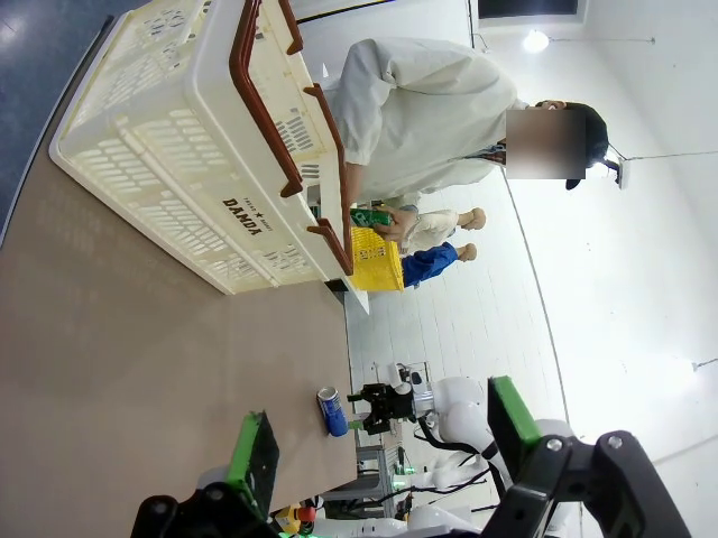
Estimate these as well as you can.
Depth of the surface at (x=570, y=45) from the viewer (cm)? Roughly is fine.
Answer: About 555 cm.
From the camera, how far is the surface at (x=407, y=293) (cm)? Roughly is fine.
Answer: About 520 cm.
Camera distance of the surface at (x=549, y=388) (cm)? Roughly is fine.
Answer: About 415 cm.
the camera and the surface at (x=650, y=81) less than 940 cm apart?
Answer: Yes.
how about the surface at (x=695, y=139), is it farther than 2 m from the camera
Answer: Yes.
